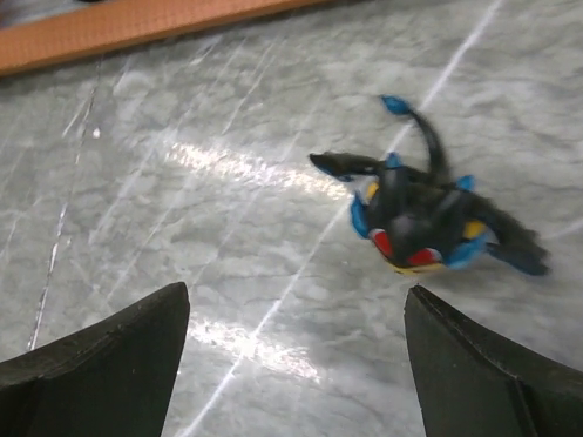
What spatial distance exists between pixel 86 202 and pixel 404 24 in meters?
0.188

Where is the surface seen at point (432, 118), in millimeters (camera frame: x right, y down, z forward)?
(62, -44, 203)

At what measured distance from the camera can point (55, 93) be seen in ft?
0.891

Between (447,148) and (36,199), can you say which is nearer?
(447,148)

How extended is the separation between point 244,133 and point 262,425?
14.1cm

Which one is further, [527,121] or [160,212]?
[160,212]

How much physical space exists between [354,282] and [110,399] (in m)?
0.130

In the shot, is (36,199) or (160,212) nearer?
(160,212)

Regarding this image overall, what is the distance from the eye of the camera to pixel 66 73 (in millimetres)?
270

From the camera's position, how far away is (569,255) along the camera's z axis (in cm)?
18.1

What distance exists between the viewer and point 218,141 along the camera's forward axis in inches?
9.27

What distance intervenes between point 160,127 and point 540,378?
21.9 cm

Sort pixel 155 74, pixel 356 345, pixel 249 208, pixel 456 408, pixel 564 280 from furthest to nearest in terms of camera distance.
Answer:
pixel 155 74 → pixel 249 208 → pixel 356 345 → pixel 564 280 → pixel 456 408

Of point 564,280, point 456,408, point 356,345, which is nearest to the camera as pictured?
point 456,408

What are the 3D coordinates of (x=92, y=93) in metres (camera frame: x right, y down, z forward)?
(-0.111, -0.069, 0.263)

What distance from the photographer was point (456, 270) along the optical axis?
19.4 centimetres

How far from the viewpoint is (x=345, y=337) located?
20.7 cm

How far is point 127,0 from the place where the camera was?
0.751 feet

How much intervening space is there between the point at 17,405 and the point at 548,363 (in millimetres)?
89

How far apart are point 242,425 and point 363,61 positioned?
0.181 metres

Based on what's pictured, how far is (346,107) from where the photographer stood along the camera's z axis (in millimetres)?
216

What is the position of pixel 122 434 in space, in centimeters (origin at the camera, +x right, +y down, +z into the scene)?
(-3.7, 4.8, 10.1)

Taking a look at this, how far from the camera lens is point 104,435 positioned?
0.304ft
